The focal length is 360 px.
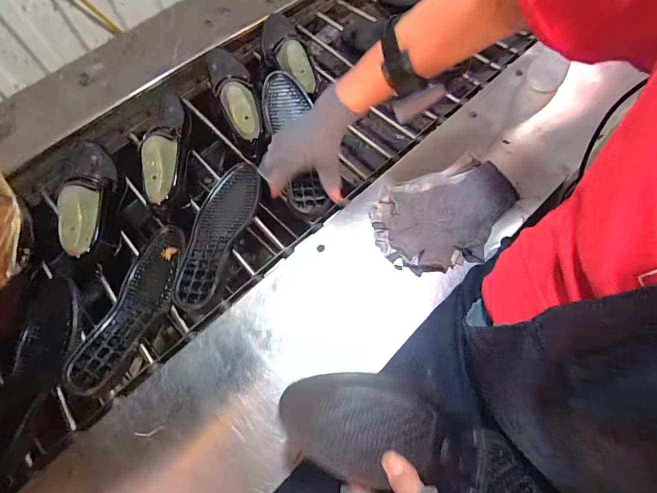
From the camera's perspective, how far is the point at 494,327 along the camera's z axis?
369mm

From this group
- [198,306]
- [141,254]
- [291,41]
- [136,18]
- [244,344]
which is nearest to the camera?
[244,344]

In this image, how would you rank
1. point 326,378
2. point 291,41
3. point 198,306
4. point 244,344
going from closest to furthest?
1. point 326,378
2. point 244,344
3. point 198,306
4. point 291,41

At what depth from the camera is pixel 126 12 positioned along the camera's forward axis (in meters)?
0.844

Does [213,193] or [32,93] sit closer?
[213,193]

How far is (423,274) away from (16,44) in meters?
0.910

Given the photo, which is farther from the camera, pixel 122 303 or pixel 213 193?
pixel 213 193

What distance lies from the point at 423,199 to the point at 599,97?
35.9 cm

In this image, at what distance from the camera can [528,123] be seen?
26.65 inches

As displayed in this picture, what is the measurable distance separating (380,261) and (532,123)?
40.9cm

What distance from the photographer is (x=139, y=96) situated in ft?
2.386

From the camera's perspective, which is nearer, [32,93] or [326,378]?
[326,378]

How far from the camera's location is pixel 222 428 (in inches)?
18.41

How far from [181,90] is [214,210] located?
0.311 metres

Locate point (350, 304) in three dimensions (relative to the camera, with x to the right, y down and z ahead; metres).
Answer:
(0.033, 0.085, 0.538)

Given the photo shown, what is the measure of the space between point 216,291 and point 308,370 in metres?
0.194

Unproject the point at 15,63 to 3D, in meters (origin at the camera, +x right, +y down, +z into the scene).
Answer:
(-0.645, -0.376, 0.749)

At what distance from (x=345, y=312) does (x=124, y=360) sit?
333mm

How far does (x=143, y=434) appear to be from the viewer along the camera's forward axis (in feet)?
1.530

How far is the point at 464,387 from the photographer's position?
39.5 cm

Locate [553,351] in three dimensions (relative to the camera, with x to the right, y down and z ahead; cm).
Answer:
(18.4, 8.6, 29.7)

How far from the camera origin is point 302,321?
0.527 meters

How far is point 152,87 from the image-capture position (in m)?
0.746
